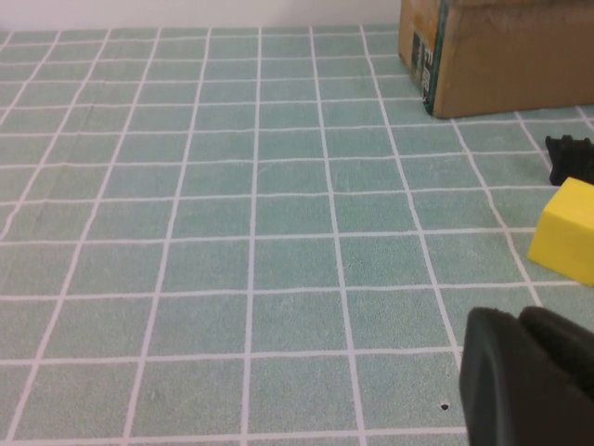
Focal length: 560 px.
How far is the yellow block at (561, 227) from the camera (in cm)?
29.3
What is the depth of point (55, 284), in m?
0.30
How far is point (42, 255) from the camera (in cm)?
31.4
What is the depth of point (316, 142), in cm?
39.4
